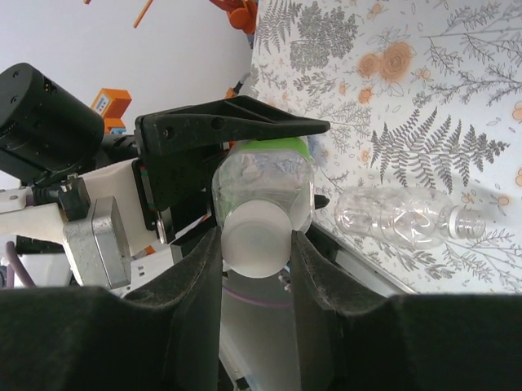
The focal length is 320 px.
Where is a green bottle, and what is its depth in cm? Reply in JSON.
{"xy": [265, 175], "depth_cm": 18.0}
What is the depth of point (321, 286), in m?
0.085
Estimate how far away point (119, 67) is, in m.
0.620
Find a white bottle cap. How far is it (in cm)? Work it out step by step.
Location: (255, 240)
Edge pixels: (253, 278), (259, 200)
Size in pixels = √((259 - 253)² + (278 - 200)²) = 78 px
Real size ≈ 3.6 cm
Distance from the camera = focal length · real size / size in pixels = 320 · 3.6 / 78 = 14.8 cm
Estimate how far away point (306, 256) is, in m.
0.109
